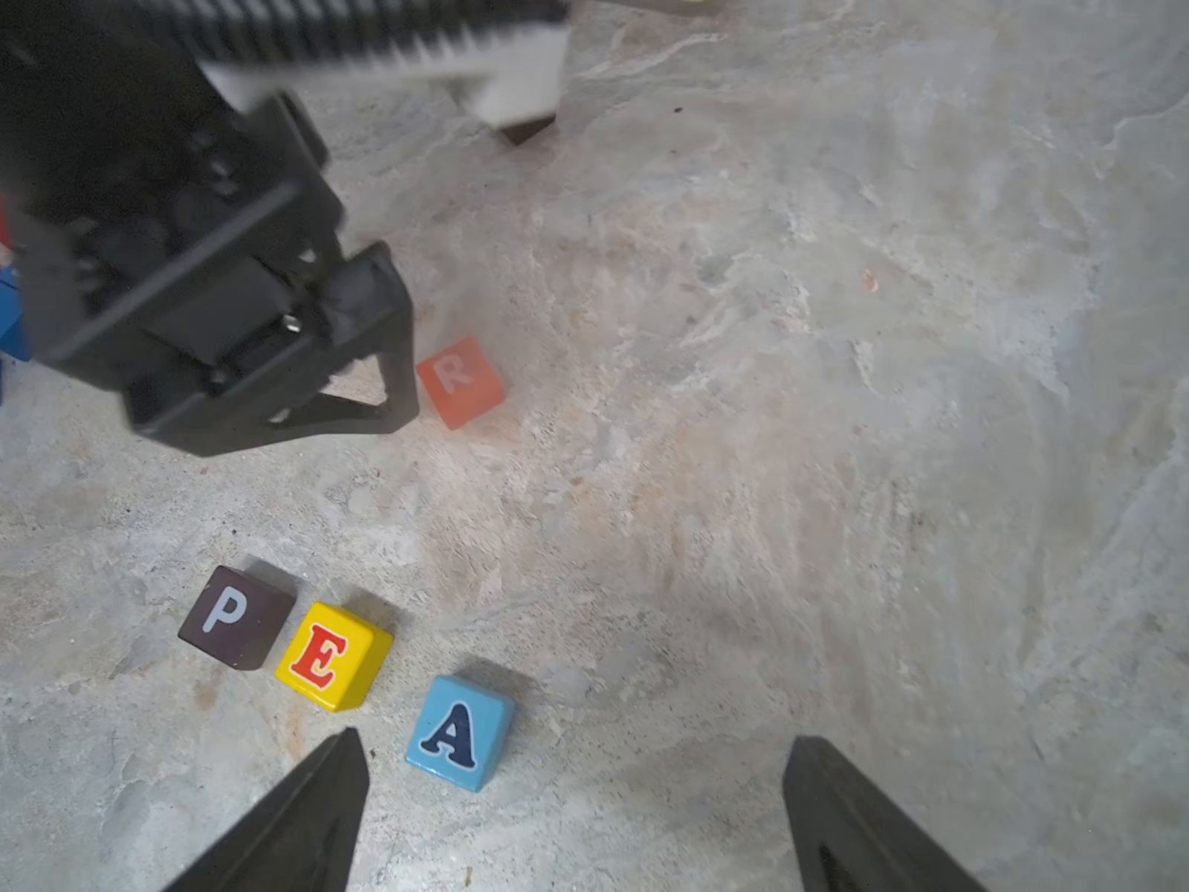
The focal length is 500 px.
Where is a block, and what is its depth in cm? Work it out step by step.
Pixel: (463, 726)
Opposite edges: (419, 716), (502, 749)
Apparent size = sqrt((502 - 419)^2 + (749 - 716)^2) = 89 px
Real size ≈ 3.2 cm
Distance = focal length * real size / apparent size = 500 * 3.2 / 89 = 18.0 cm
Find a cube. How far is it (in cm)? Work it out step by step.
Pixel: (240, 611)
Opposite edges: (198, 597), (276, 639)
Apparent size = sqrt((276 - 198)^2 + (639 - 597)^2) = 89 px
Real size ≈ 3.5 cm
Distance = focal length * real size / apparent size = 500 * 3.5 / 89 = 19.7 cm
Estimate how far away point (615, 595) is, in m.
0.208
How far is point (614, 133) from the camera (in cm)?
29.2
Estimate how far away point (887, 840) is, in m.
0.068
